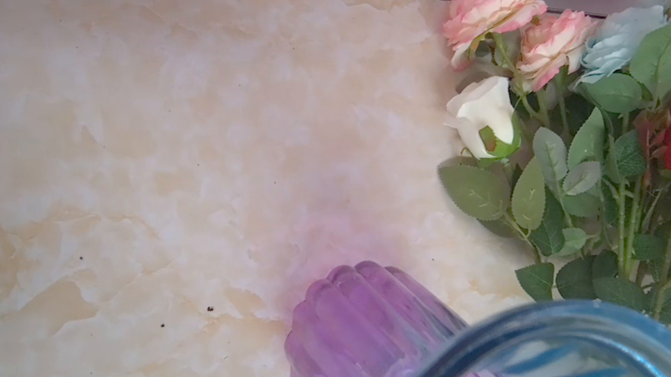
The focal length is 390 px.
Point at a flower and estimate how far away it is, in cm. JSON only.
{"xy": [555, 37], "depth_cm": 28.0}
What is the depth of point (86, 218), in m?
0.257
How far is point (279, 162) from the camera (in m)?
0.286
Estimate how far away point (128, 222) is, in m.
0.262
